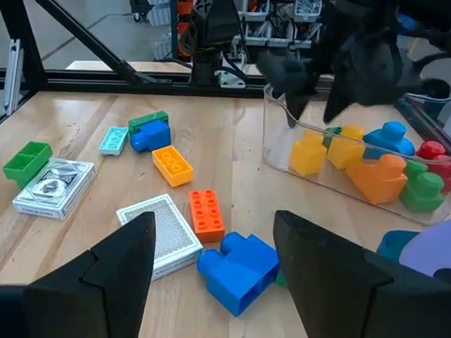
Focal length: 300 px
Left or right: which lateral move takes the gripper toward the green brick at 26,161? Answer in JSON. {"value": "left"}
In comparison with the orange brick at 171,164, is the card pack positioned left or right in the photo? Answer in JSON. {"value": "left"}
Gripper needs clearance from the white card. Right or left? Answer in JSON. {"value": "right"}
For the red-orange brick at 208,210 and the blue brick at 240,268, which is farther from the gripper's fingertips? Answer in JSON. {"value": "red-orange brick"}
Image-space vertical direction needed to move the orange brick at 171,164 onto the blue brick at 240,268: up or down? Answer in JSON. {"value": "down"}
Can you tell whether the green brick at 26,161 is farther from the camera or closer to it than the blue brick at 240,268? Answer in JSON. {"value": "farther"}
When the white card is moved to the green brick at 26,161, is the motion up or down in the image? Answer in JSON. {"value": "up"}
